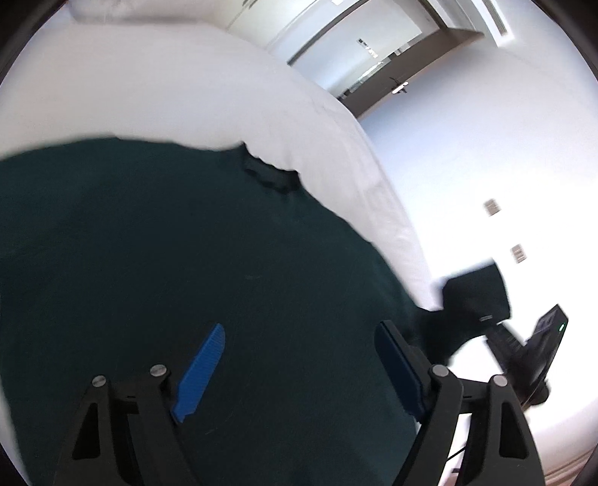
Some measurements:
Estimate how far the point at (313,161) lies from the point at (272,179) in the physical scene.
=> roughly 6 inches
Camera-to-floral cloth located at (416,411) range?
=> No floral cloth in view, so I can't say.
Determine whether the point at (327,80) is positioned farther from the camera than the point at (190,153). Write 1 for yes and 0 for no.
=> 1
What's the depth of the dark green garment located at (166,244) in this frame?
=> I'd estimate 7 inches.
